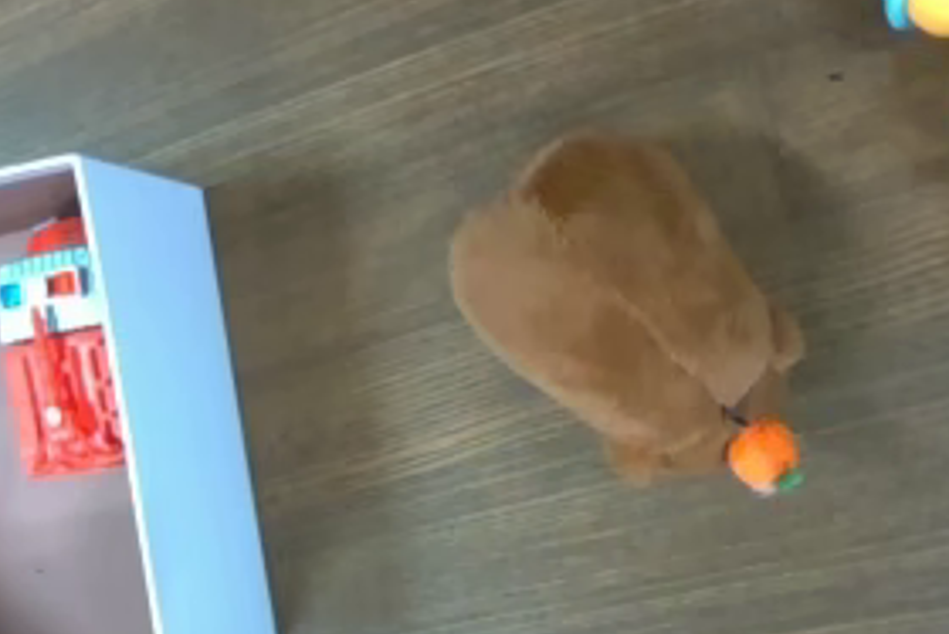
Q: Which side of the image would the red toy move toward on its way to the plush, the left or the right?
A: right
Q: Based on the photo, is the plush too wide to grip with fingers that open to 40 mm? Write 1 for yes and 0 for no.
A: 1
